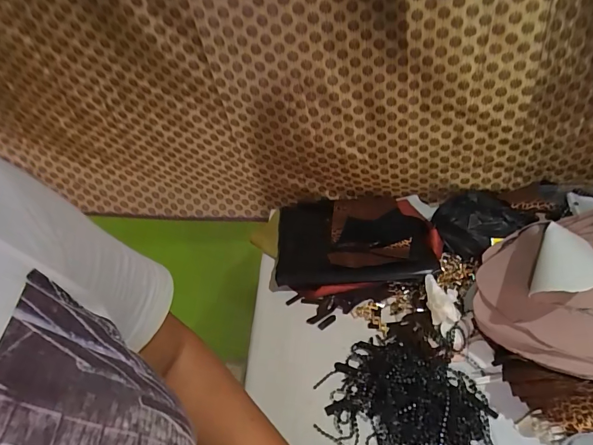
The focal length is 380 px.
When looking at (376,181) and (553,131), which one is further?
(376,181)

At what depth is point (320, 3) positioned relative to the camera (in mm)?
571

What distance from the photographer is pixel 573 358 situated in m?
0.409

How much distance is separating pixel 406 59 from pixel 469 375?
0.440m

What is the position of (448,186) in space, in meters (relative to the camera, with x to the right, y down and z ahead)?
(0.285, -0.067, 0.713)

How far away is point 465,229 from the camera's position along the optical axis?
1.882 feet

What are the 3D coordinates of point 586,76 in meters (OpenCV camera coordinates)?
(0.405, -0.205, 0.532)

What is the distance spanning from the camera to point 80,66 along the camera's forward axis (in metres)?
0.636

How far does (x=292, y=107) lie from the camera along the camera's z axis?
63.2 centimetres

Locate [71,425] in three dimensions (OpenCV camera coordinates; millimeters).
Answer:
(-93, 84, 158)

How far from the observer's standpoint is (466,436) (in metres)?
0.419

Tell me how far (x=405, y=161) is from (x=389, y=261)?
199 mm

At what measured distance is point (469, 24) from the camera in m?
0.495

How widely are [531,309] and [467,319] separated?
99mm

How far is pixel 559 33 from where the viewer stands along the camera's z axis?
1.607ft

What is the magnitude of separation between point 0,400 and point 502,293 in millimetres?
502

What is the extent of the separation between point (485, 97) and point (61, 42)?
669mm

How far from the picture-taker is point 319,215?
0.686 meters

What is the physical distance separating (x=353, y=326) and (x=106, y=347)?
406 mm

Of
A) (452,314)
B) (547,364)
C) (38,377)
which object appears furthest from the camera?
(452,314)

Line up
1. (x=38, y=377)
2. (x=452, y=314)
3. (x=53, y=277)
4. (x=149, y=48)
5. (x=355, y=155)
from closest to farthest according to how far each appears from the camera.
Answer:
1. (x=38, y=377)
2. (x=53, y=277)
3. (x=452, y=314)
4. (x=149, y=48)
5. (x=355, y=155)

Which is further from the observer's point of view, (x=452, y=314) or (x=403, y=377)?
(x=452, y=314)

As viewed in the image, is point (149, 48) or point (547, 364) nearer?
point (547, 364)
